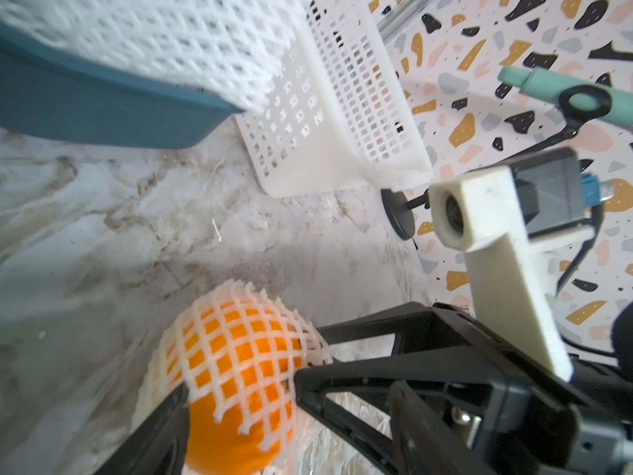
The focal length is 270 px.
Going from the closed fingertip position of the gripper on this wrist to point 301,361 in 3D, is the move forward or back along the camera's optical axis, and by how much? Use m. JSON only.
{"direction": "forward", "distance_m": 0.032}

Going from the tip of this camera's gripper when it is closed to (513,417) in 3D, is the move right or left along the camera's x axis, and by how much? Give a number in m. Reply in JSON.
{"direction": "right", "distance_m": 0.082}

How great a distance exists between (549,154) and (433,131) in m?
0.562

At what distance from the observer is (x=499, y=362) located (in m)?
0.117

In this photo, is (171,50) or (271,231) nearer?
(171,50)

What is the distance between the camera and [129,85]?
0.098 meters

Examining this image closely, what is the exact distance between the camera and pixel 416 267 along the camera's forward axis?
525 mm

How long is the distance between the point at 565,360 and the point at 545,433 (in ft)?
0.105

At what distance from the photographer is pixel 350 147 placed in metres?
0.156

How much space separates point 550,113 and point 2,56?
690 millimetres

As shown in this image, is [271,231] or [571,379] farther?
[271,231]

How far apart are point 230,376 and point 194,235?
0.100 meters

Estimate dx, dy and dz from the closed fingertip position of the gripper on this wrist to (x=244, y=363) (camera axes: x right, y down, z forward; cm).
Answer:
(-1.9, -0.6, 1.1)

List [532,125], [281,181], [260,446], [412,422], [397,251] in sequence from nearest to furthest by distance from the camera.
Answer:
[412,422] < [260,446] < [281,181] < [397,251] < [532,125]

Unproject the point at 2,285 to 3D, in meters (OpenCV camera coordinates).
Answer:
(-0.126, 0.018, 0.093)

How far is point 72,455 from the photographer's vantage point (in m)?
0.094

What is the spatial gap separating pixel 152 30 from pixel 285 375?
14.8 cm

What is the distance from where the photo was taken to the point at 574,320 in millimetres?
524

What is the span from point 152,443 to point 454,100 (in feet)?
2.262

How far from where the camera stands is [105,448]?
0.102 meters

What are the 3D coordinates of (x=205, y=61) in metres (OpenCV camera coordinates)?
(-0.053, -0.077, 0.123)

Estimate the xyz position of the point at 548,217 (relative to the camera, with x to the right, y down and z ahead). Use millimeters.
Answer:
(84, -7, 108)

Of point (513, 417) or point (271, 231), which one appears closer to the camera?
point (513, 417)

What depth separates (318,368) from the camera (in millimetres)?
119

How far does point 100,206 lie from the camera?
0.130 m

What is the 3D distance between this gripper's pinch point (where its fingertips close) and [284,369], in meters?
0.023

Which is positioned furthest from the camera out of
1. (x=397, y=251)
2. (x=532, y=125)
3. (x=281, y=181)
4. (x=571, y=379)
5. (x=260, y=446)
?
(x=532, y=125)
